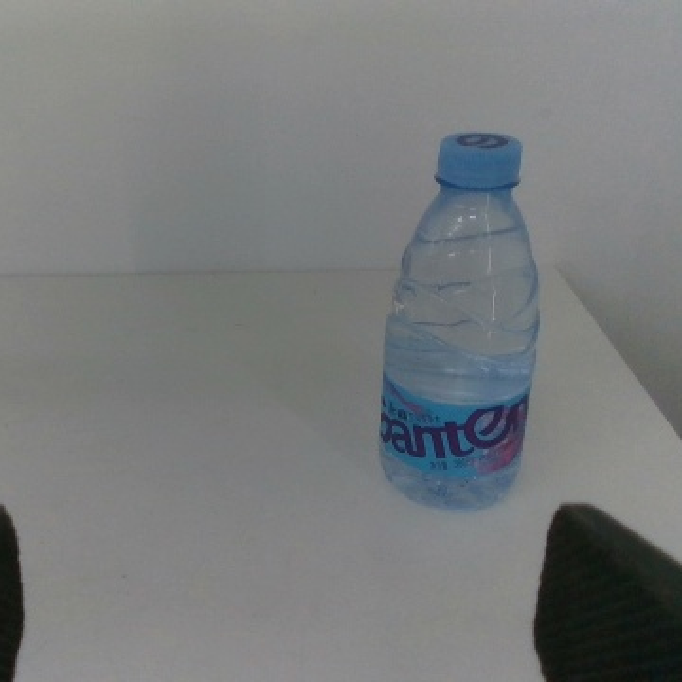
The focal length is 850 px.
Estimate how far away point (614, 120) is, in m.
0.582
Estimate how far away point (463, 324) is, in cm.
36.1
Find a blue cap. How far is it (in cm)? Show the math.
Pixel: (482, 154)
Edges: (438, 161), (520, 161)
Apparent size = 520 - 438 = 82 px
Real size ≈ 3.1 cm
Distance = focal length · real size / apparent size = 850 · 3.1 / 82 = 32.1 cm
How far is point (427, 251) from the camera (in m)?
0.362
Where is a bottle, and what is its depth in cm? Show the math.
Pixel: (459, 347)
Edges: (443, 506), (482, 133)
Apparent size = √((482 - 443)² + (506 - 133)²) = 375 px
Real size ≈ 16.6 cm
Distance = focal length · real size / apparent size = 850 · 16.6 / 375 = 37.6 cm
